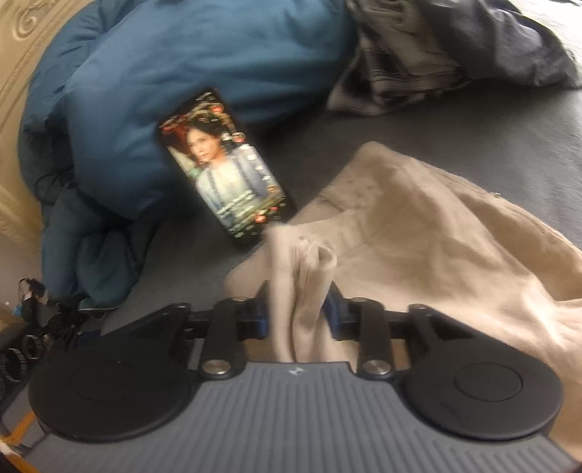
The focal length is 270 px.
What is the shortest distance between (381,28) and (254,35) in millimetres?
150

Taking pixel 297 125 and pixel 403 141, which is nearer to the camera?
pixel 403 141

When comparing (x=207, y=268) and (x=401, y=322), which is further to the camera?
(x=207, y=268)

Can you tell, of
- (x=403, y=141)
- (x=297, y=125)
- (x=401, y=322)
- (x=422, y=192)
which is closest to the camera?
(x=401, y=322)

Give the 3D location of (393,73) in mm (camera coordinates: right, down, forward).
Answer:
(112, -179, 245)

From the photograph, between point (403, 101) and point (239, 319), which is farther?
point (403, 101)

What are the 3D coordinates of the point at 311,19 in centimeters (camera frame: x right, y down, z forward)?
(2.5, -27.6, 26.4)

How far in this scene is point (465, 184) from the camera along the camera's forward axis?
0.487ft

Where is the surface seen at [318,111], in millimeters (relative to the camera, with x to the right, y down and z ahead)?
(36, -165, 333)

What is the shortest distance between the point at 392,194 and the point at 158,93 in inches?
10.18

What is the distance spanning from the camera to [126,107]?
9.36 inches

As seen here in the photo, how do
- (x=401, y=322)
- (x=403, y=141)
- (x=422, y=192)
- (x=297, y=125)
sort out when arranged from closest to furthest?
1. (x=401, y=322)
2. (x=422, y=192)
3. (x=403, y=141)
4. (x=297, y=125)

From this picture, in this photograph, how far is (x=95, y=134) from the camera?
240 mm

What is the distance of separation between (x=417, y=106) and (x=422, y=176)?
14.1cm

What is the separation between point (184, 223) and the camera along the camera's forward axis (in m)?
0.37

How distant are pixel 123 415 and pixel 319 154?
290mm

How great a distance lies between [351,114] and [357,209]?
173 mm

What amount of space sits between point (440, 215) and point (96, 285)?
48.5 cm

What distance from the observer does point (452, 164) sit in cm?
19.7

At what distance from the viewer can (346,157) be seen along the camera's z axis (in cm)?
26.4

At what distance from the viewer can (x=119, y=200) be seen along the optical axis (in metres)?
0.28

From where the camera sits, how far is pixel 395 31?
18.6cm

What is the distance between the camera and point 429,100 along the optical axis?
24.6cm
